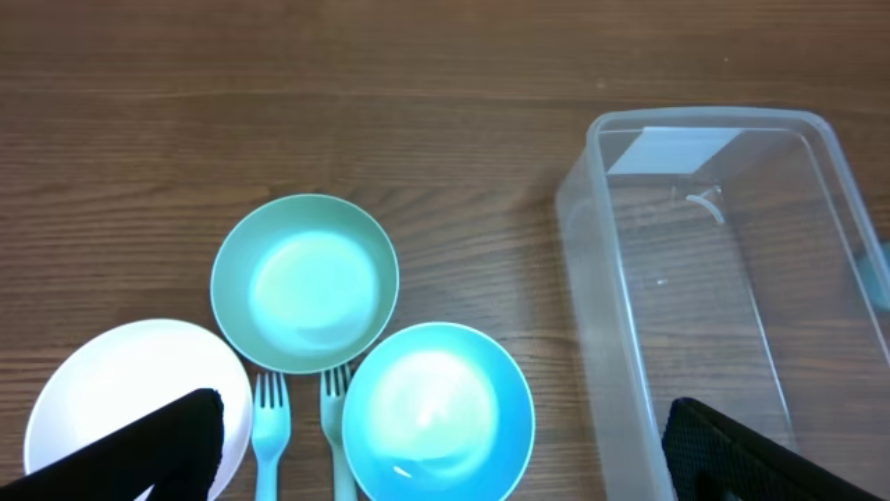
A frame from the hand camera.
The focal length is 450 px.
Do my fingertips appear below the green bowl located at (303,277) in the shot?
Yes.
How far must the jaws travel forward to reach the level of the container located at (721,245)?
About 28.6 centimeters, forward only.
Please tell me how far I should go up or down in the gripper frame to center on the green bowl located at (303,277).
For the arm to point straight at the green bowl located at (303,277), its up/down shift in the gripper's own frame is 9.3 centimeters down.
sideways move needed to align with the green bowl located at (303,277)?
10.6 centimeters left, roughly.
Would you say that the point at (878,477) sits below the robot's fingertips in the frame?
Yes.
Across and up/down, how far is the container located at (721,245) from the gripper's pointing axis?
To center the container located at (721,245) on the tool axis, the gripper moves 24.1 centimeters right and 9.6 centimeters down.
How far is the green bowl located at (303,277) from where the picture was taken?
The camera is 33.7 centimeters from the green bowl located at (303,277).
